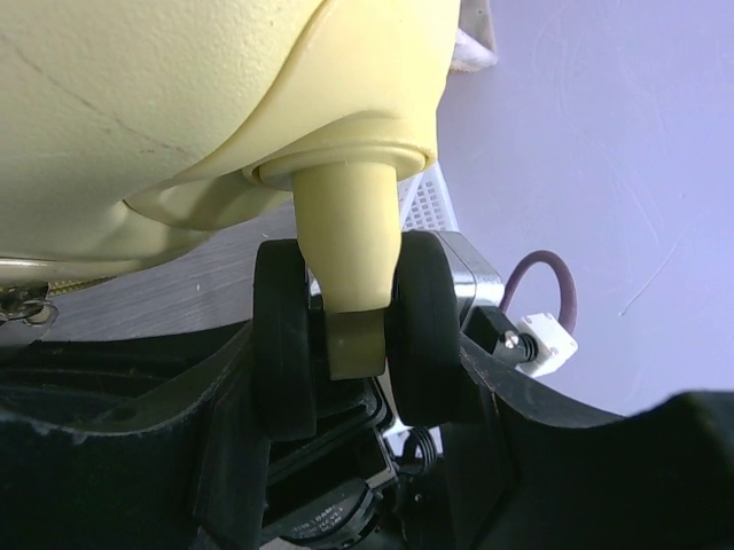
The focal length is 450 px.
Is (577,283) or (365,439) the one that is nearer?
(365,439)

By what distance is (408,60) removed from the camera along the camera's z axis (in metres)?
0.09

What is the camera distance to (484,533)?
0.09 meters

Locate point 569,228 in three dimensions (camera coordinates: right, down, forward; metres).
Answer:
(0.278, -0.068, 0.620)

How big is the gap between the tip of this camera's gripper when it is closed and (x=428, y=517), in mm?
102

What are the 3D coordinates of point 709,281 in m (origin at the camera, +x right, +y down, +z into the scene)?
(0.431, 0.005, 0.563)

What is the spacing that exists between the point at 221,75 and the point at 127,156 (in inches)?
0.80

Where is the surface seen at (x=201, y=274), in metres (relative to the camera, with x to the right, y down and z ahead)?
(-0.126, -0.002, 0.339)

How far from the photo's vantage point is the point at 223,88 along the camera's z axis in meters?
0.07

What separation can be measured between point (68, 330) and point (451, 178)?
0.54 m

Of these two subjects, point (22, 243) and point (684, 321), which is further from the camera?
point (684, 321)

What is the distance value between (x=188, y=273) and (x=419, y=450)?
212mm

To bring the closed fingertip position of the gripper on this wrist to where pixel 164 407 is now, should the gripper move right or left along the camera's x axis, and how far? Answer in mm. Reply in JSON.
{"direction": "left", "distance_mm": 32}

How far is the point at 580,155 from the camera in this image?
59.9 centimetres

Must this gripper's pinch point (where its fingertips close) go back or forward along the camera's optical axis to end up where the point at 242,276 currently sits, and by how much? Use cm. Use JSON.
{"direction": "forward", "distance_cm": 23.0}

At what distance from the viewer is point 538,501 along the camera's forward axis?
0.06 m

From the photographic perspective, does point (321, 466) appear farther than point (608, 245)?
No

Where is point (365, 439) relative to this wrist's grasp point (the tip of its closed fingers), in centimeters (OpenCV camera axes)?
(0.2, 3.7, 0.4)

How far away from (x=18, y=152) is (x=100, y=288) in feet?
0.75

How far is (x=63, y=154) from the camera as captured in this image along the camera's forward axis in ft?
0.22

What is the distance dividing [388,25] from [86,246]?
0.08 metres

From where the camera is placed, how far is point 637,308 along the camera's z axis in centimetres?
60.2

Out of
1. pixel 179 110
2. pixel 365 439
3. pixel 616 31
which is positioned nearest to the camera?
pixel 179 110

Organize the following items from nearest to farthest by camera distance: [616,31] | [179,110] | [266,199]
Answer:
[179,110] → [266,199] → [616,31]

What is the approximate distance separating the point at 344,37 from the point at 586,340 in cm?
65.8

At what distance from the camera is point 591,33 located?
0.57 m

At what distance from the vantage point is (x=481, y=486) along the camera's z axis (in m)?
0.09
